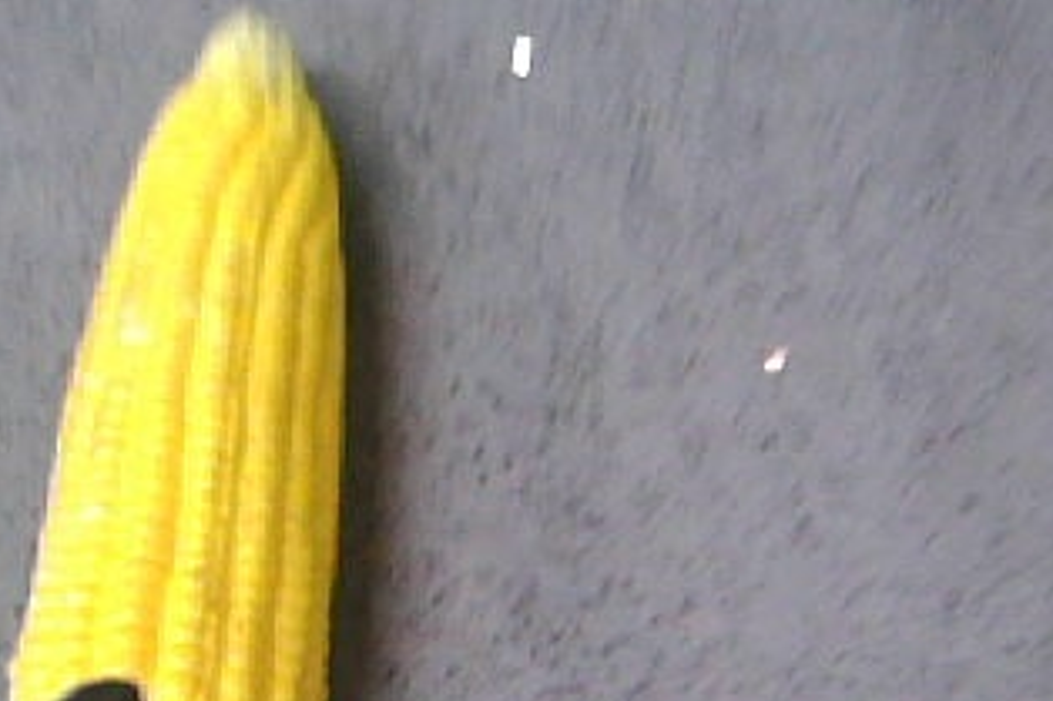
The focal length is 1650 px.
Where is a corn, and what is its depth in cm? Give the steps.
Location: (196, 488)
Endpoints: (65, 399), (338, 453)
Size in pixels = √((338 - 65)² + (453 - 399)²) = 278 px
Actual size ≈ 4.9 cm
Depth = focal length × actual size / size in pixels = 1650 × 4.9 / 278 = 29.1 cm
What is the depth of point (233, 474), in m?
0.284
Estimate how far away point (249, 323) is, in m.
0.302
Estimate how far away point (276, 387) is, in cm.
29.7
